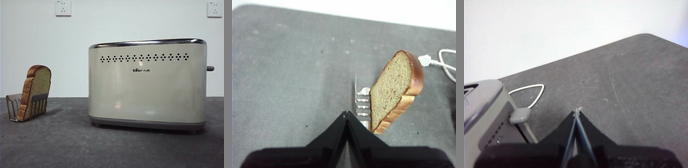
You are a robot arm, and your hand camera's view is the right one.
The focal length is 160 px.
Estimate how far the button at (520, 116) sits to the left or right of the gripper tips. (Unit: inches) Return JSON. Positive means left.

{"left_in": 3.4}

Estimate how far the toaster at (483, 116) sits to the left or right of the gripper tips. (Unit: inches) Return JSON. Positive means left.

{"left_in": 4.7}

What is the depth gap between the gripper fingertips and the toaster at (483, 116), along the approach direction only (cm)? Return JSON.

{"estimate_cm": 5.5}

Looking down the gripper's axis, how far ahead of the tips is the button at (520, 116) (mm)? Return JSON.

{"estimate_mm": 88}

